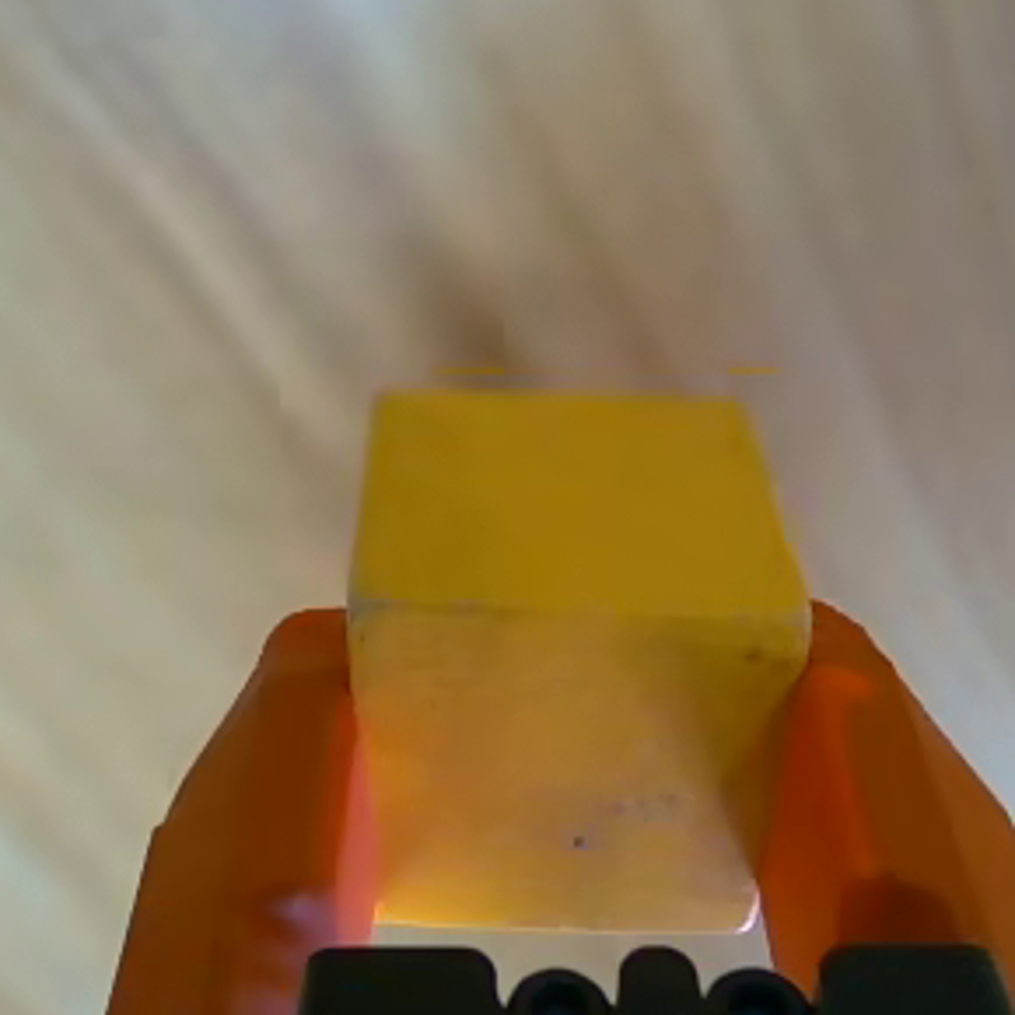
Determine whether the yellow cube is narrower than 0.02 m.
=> Nope.
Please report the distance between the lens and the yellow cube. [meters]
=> 0.124 m.
